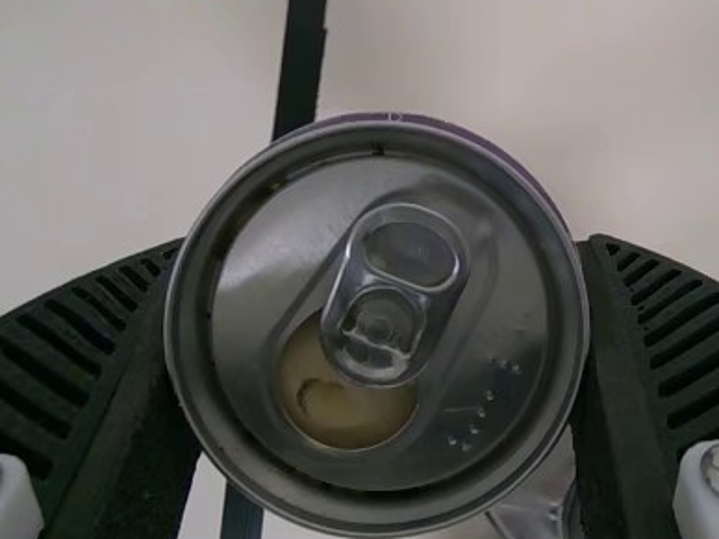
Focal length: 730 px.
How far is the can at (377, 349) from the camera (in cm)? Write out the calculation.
Physical span ≈ 5.4 cm
Endpoints: (377, 113), (377, 536)
Apparent span = 536 - 113 = 423 px
Depth = focal length * physical span / apparent span = 730 * 5.4 / 423 = 9.3 cm
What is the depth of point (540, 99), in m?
0.364
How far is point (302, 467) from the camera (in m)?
0.093
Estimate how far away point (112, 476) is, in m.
0.073
